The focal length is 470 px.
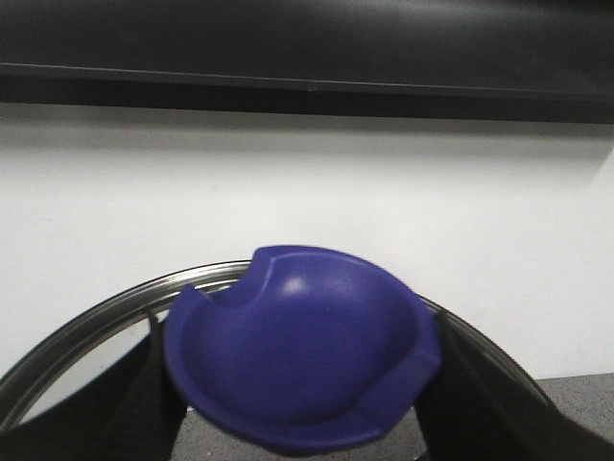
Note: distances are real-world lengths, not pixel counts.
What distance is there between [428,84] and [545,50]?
0.336ft

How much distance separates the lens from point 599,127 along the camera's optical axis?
1.396 feet

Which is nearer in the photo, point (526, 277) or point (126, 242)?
point (126, 242)

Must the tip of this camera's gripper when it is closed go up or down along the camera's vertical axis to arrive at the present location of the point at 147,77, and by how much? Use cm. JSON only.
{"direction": "up", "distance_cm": 11.0}

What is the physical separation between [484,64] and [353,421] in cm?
30.7

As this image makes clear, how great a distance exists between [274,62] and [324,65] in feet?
0.107

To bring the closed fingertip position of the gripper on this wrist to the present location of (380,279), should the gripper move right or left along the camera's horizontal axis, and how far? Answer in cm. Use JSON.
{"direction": "right", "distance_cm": 1.9}

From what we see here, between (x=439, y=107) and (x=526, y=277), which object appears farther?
(x=526, y=277)

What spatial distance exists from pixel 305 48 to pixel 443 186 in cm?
18.4

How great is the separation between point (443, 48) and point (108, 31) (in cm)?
21.8

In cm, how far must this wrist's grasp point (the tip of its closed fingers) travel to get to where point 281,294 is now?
1.4

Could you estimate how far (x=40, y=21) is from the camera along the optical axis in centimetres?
27.8

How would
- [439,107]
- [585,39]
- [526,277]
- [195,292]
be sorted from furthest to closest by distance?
[526,277], [585,39], [439,107], [195,292]

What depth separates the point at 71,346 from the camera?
0.149m

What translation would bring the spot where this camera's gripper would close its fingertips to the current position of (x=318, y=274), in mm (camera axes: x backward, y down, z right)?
(-8, -16, 3)

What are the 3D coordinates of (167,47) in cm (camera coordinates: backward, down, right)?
(-28.9, -9.9, -8.5)

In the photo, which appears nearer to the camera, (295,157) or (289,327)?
(289,327)

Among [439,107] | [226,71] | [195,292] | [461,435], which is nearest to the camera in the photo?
[461,435]

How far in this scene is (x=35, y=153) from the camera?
342mm

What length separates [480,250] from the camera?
17.76 inches

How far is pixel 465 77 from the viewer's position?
1.077 feet

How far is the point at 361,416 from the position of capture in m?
0.089

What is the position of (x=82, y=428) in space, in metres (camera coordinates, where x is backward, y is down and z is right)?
(-0.066, 0.030, -0.031)

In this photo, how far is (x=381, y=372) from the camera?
0.342 feet

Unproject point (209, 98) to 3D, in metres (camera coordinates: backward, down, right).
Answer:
(-0.287, -0.068, -0.059)

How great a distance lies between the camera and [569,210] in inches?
17.82

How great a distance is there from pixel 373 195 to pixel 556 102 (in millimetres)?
152
